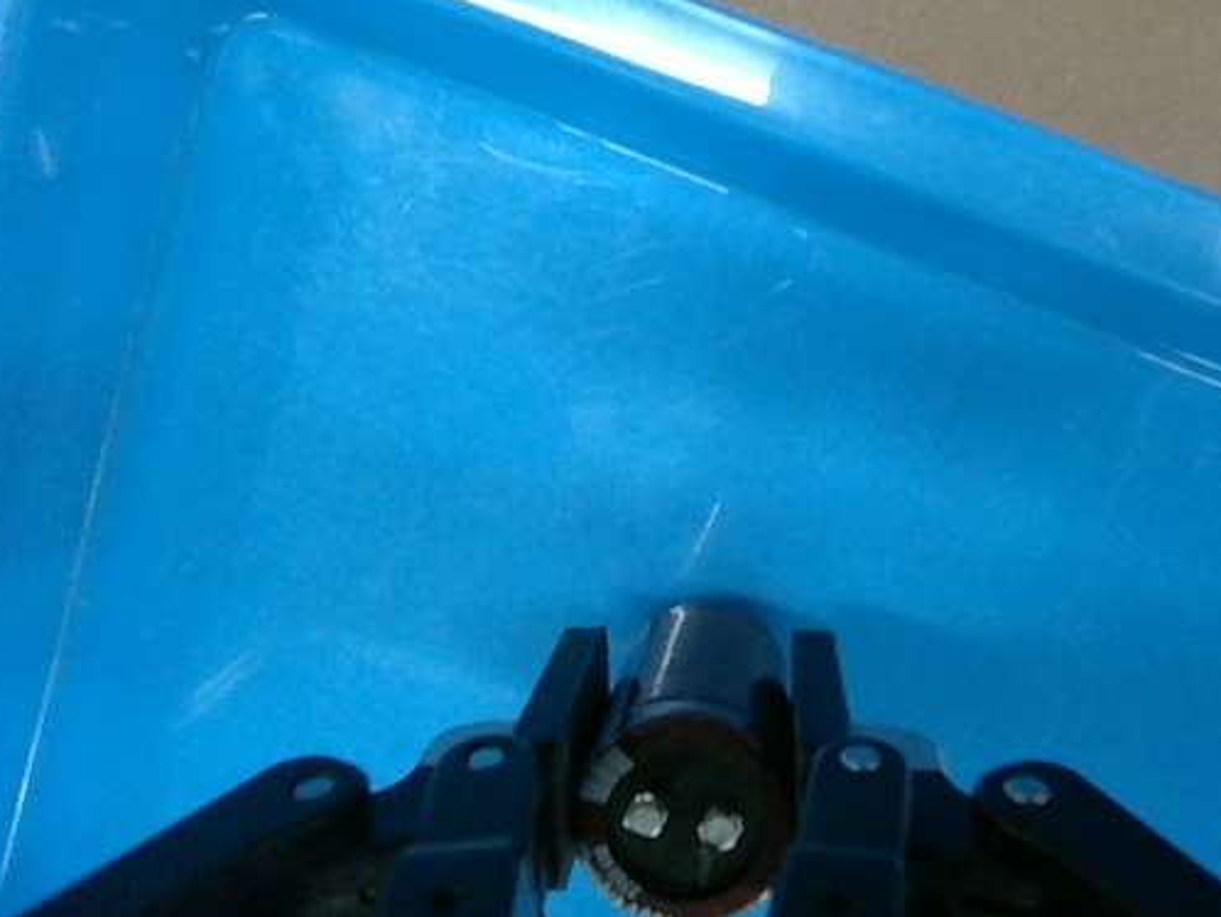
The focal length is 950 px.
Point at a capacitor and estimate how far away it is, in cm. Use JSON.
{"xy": [685, 798], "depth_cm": 12.5}
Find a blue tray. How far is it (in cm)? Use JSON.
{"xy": [449, 295], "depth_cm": 17.1}
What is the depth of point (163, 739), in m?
0.191
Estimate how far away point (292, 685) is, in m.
0.187
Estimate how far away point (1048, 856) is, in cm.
9.9
